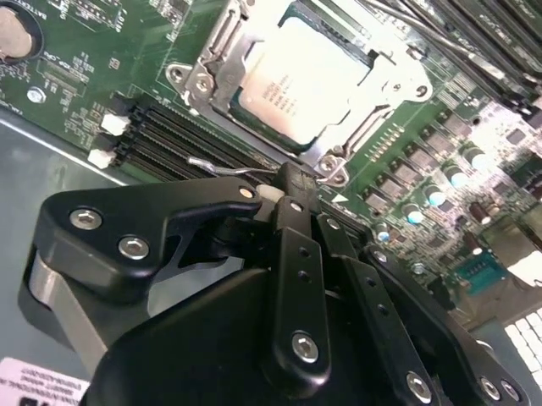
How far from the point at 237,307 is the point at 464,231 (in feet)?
0.559

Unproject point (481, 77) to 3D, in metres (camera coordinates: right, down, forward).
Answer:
(0.092, -0.054, 0.144)

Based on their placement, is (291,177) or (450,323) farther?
(291,177)

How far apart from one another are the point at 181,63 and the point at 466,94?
12.9cm

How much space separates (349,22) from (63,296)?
0.441 ft

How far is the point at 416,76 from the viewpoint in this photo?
0.144 meters

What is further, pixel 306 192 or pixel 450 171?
pixel 450 171

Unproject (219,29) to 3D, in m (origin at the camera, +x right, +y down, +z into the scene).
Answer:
(-0.020, -0.070, 0.135)

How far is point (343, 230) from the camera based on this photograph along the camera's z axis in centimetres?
12.6

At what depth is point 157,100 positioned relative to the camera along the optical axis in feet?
0.520

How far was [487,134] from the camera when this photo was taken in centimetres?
16.0

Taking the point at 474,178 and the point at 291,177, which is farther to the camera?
the point at 474,178

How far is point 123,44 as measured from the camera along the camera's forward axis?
0.477 ft

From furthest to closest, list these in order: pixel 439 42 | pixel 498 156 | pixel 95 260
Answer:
pixel 498 156 → pixel 439 42 → pixel 95 260

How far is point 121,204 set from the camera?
8.0cm

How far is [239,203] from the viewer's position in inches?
4.16

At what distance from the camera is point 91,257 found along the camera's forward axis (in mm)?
65

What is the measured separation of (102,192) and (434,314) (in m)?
0.098

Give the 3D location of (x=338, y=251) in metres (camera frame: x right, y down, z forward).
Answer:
(0.022, 0.016, 0.109)

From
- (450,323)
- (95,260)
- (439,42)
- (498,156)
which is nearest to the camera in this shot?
(95,260)

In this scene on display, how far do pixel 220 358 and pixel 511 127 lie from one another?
0.557 feet

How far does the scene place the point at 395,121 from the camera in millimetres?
159

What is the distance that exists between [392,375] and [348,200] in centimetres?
12.7
